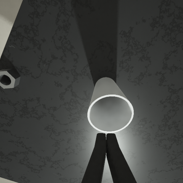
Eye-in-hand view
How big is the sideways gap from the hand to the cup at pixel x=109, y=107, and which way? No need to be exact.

right 15 millimetres

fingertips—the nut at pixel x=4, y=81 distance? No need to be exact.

274 millimetres

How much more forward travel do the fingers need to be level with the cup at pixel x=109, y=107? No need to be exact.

129 millimetres

